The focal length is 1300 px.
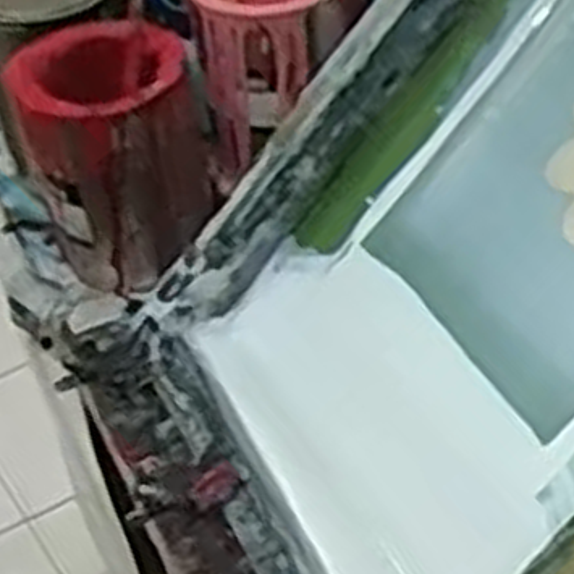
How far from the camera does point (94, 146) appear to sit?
850mm

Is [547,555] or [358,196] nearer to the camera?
[547,555]

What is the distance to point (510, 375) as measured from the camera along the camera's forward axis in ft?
2.095

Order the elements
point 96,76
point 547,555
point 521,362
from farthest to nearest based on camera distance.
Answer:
point 96,76
point 521,362
point 547,555

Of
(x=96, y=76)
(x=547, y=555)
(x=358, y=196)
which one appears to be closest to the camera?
(x=547, y=555)

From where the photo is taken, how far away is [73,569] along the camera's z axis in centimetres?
191.4

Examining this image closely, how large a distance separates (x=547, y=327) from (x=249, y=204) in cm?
21.9

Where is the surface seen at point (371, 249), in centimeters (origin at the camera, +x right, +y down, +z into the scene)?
(4.8, -2.1, 74.8)

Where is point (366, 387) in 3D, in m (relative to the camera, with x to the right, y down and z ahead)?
(0.051, 0.064, 0.826)

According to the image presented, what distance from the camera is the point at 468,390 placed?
828mm

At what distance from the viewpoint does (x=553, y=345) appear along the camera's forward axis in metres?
0.627

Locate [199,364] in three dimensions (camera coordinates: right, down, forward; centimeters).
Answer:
(-5.0, 4.5, 75.6)

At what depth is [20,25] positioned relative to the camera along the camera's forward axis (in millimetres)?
965

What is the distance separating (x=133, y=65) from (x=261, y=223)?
0.591 ft

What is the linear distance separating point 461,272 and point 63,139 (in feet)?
0.954

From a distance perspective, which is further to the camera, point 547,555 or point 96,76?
point 96,76

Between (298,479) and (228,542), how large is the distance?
0.519ft

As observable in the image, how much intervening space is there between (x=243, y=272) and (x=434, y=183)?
134 millimetres

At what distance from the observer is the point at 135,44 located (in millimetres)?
900

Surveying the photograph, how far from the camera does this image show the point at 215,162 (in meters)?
0.977

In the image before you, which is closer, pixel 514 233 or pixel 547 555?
pixel 547 555

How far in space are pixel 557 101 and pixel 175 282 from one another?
255 millimetres

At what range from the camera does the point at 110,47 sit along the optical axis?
0.910m
